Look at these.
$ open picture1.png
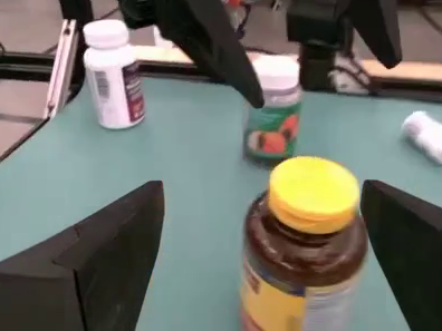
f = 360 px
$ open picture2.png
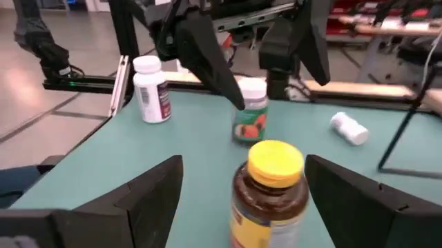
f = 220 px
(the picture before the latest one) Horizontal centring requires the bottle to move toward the right.
